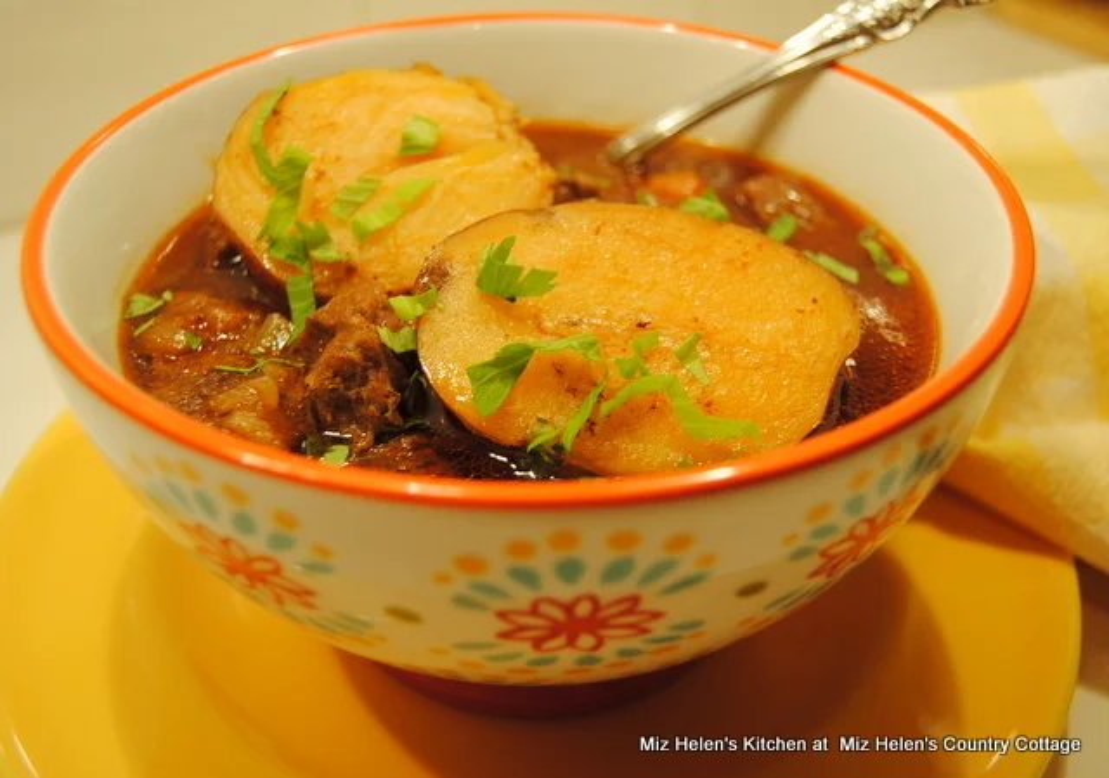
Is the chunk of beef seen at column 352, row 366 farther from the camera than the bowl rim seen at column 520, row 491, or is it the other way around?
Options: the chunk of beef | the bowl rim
the chunk of beef

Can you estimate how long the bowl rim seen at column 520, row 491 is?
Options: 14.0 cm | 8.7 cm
14.0 cm

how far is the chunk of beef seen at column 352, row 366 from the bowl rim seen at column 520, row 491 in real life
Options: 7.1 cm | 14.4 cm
7.1 cm

